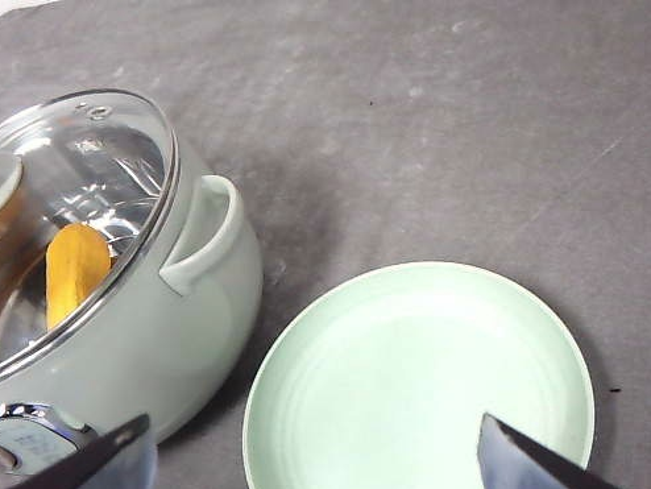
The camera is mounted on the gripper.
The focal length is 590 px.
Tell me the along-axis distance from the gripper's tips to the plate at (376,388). 217 mm in the pointing direction.
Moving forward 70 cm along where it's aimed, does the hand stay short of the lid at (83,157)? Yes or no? No
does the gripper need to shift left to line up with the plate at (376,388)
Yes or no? No
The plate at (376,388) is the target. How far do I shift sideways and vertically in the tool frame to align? To line the gripper up with the plate at (376,388) in its own frame, it should move 38 mm to the right and 106 mm down.
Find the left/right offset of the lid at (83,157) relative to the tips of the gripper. 168 mm to the left to line up with the lid at (83,157).
